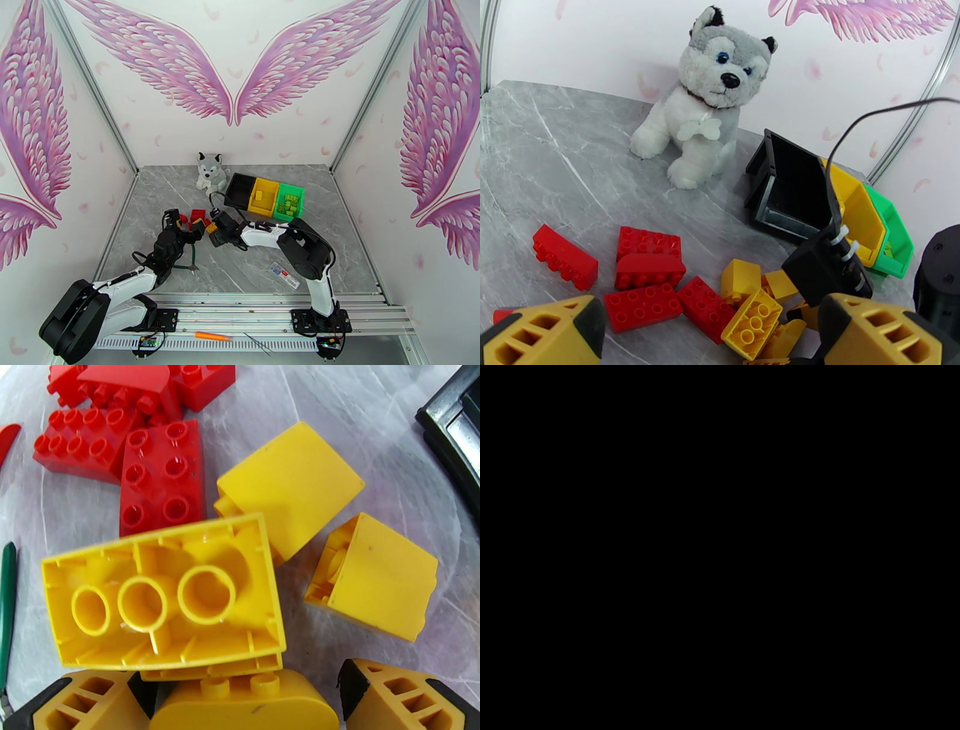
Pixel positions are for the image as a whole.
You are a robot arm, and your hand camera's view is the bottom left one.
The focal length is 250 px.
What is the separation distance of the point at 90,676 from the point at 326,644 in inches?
3.65

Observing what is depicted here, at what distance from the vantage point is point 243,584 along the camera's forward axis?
2.40 inches

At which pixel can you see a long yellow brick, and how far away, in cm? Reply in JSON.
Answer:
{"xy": [161, 606], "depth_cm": 6.0}

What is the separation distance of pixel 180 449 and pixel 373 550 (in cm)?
7.6

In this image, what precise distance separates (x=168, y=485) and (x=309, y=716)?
0.09 meters

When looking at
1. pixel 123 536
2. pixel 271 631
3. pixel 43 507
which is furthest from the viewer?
pixel 43 507

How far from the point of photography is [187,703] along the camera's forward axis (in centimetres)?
6.3

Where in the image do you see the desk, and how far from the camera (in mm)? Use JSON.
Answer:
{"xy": [372, 431], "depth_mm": 114}

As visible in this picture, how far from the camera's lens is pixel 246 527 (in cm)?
6.1

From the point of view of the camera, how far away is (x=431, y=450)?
0.11 meters

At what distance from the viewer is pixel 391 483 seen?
10.9 centimetres

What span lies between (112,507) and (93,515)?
0.01 metres

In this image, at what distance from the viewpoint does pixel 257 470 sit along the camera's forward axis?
0.07 meters

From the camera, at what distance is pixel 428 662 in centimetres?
9.5

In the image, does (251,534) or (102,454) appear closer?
(251,534)

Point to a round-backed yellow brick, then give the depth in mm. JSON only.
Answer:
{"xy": [253, 717], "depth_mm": 62}

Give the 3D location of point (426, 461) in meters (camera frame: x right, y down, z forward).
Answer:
(0.107, -0.052, 0.113)

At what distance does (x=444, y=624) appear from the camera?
9.8 centimetres

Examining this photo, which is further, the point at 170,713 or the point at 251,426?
the point at 251,426

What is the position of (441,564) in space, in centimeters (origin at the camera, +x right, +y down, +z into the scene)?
(10.4, 0.8, 10.3)
